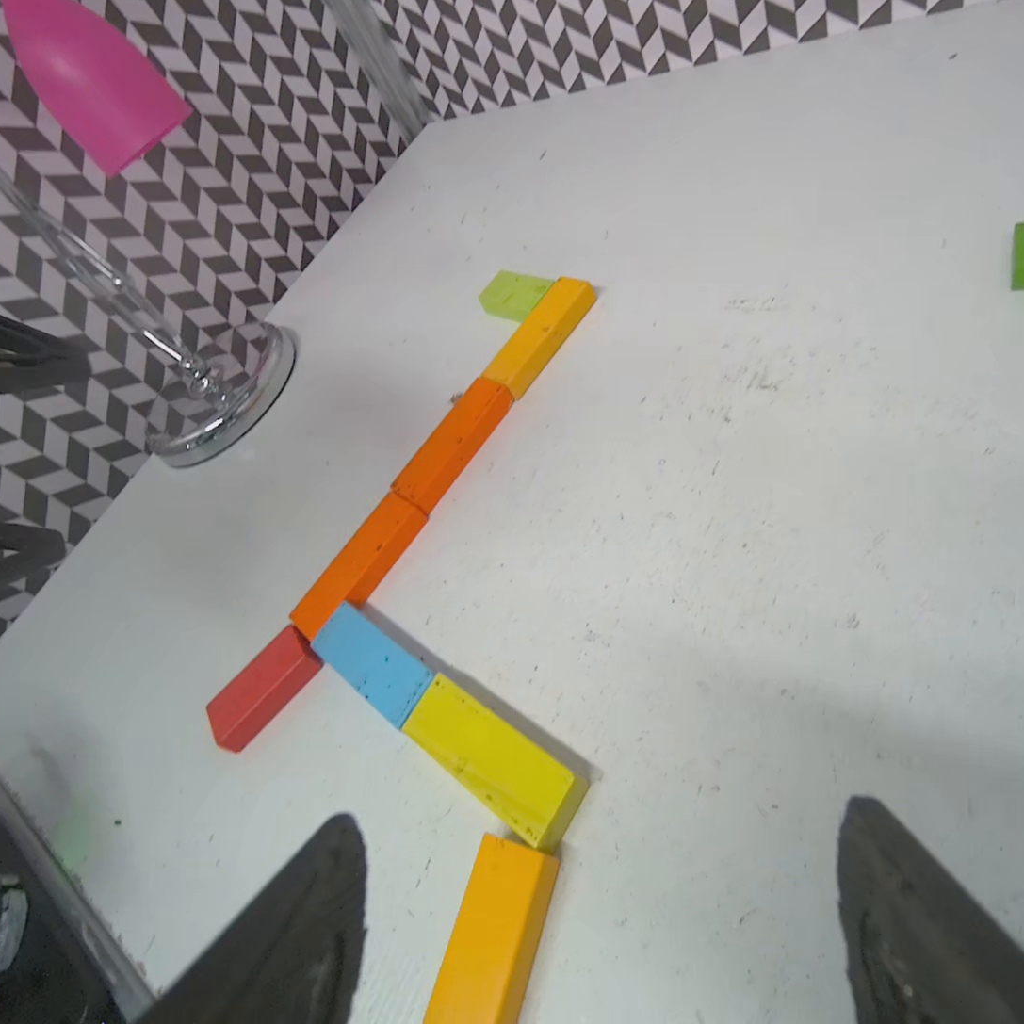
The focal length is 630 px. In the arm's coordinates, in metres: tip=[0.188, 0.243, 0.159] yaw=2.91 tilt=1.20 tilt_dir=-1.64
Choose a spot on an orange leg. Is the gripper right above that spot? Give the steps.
Orange leg: pixel (494, 930)
Spot straight below the gripper: (753, 957)
Error right in the image ≈ -0.086 m
Error up in the image ≈ 0.008 m
Image right, in the arm's axes = (cos(yaw), sin(yaw)) = (cos(2.91), sin(2.91)) = (-0.973, 0.230)
Image up, in the arm's axes = (-sin(yaw), cos(yaw)) = (-0.230, -0.973)
Move = error right × image right + error up × image up = -0.086 × (-0.973, 0.230) + 0.008 × (-0.230, -0.973) = (0.082, -0.028) m
Target = tip + move = (0.188, 0.243) + (0.082, -0.028) = (0.270, 0.215) m
Distance to move = √(0.082² + (-0.028)²) = 0.087 m
Lined up (within 0.02 m)? 0.087 ≥ 0.02, so no
